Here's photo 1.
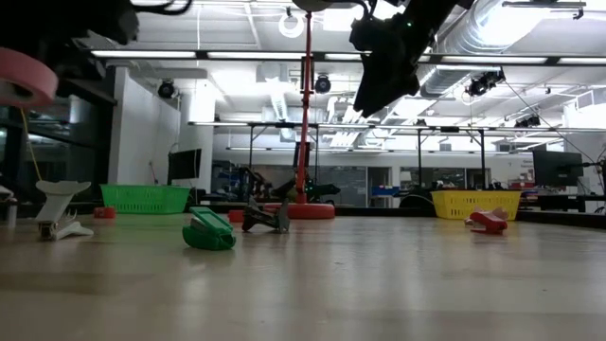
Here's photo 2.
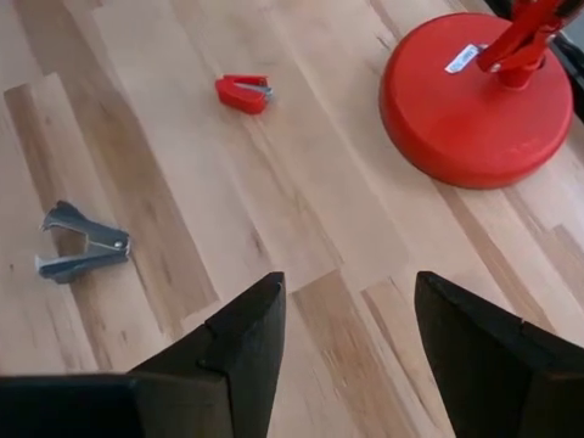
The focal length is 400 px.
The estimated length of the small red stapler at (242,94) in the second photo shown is 0.042 m.
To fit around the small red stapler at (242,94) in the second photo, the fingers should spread 0.028 m.
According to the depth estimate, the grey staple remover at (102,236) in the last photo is 0.266 m from the camera.
